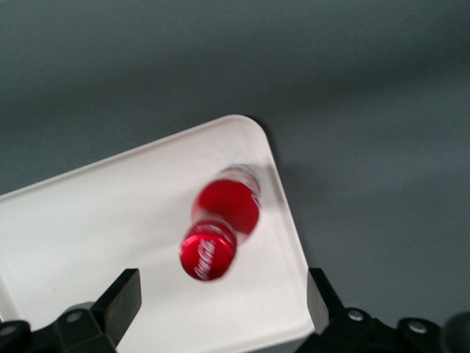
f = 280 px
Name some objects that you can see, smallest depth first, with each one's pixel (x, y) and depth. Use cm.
red coca-cola bottle: [225, 212]; 20.5 cm
white plastic tray: [64, 239]; 33.5 cm

